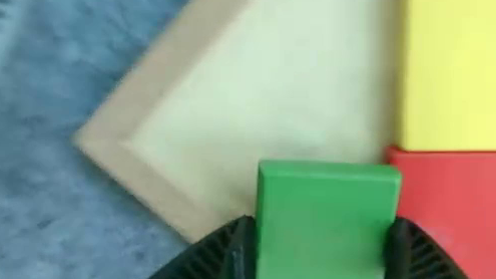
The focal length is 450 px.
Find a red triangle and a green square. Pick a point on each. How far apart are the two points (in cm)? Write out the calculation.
Red triangle: at (494, 206), depth ≈ 12.1 cm
Green square: at (328, 221), depth ≈ 11.1 cm
Offset across the image ≈ 4.5 cm
Depth offset = 12.1 - 11.1 = 1.0 cm
Distance = √(offset across the image² + depth offset²) = √(4.5² + 1.0²) = 4.6 cm
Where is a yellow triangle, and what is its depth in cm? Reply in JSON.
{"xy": [488, 45], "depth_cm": 11.1}
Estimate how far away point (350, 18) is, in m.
0.12
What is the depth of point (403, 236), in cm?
10.6
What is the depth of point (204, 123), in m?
0.12
